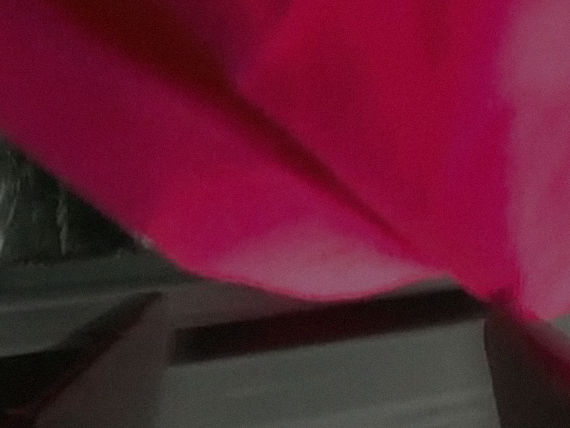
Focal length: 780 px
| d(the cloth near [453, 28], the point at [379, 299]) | 9.3 centimeters |
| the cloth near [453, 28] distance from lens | 10.1 centimeters |
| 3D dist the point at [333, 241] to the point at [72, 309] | 5.2 centimeters |
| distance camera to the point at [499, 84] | 11.2 centimeters |
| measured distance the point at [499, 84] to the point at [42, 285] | 8.6 centimeters |
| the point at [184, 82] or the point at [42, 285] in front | the point at [184, 82] |
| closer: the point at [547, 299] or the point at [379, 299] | the point at [547, 299] |
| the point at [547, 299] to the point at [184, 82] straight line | 8.9 centimeters |
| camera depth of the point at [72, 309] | 15.2 centimeters |
